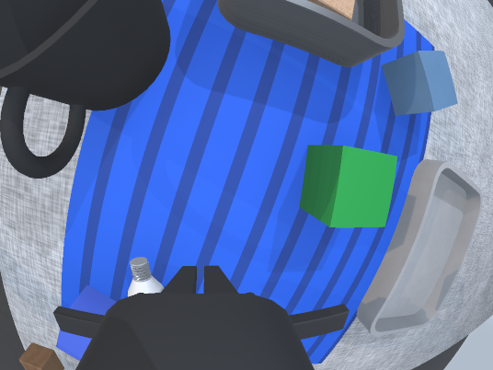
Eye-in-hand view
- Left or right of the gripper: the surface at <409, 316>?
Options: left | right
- right
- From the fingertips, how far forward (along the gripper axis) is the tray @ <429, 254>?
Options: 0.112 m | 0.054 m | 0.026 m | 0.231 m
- 0.026 m
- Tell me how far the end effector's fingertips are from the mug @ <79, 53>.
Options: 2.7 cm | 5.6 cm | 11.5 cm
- 11.5 cm
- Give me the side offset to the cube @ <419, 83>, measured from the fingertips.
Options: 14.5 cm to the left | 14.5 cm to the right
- 14.5 cm to the right
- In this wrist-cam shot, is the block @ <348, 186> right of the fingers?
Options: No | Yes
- Yes
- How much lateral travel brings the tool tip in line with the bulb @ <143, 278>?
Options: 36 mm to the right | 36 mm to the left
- 36 mm to the left
